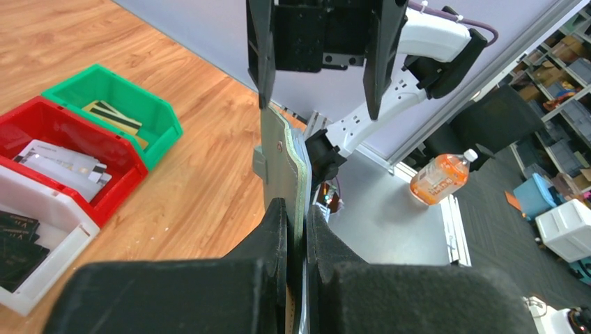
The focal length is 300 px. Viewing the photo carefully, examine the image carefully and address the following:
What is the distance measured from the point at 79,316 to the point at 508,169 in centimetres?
515.9

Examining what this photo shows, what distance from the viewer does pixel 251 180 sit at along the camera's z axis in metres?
0.641

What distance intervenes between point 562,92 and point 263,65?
603.3 cm

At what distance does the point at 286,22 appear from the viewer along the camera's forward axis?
229mm

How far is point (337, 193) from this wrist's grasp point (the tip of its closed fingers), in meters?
0.605

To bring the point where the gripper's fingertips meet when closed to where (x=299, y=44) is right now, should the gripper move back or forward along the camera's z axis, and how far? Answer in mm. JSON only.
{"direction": "forward", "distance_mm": 89}

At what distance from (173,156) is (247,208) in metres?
0.174

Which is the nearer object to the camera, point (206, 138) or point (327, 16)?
point (327, 16)

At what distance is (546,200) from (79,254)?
13.929 feet

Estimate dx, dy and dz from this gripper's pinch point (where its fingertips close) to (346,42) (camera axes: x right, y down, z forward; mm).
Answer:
(37, -121, 92)

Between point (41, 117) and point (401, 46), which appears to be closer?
point (401, 46)

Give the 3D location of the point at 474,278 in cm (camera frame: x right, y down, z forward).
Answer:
(1.9, 1.2, 3.3)

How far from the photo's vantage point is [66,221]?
39.2 cm

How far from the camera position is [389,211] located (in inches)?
32.23

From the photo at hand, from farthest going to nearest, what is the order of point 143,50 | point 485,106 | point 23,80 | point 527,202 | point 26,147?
point 527,202
point 485,106
point 143,50
point 23,80
point 26,147

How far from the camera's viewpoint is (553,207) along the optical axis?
3296 millimetres

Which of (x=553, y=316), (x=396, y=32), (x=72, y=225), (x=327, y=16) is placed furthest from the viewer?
(x=553, y=316)

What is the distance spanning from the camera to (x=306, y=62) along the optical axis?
24.6 cm

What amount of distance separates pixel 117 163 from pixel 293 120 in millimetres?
493

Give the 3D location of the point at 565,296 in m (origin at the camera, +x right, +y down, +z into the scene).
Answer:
(2.487, 1.192, 2.795)

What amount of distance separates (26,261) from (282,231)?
421 mm

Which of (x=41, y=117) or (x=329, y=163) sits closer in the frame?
(x=41, y=117)

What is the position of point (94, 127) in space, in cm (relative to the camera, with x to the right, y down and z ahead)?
(-30.6, -6.3, 44.1)

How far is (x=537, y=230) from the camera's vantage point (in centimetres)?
342.1

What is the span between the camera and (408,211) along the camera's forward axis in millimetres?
862

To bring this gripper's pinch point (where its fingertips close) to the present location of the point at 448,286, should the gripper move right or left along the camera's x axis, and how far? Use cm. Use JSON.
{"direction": "right", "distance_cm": 1.7}

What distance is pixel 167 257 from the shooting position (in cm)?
46.3
